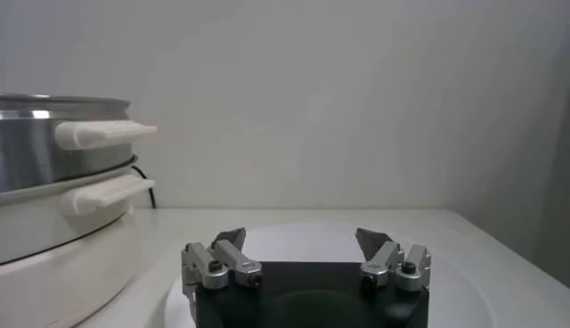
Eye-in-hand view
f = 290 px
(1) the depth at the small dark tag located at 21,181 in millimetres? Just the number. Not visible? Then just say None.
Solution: None
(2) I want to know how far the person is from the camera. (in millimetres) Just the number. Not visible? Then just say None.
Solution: None
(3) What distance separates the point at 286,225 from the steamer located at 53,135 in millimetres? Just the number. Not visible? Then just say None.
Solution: 314
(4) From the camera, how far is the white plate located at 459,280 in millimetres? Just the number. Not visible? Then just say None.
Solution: 321
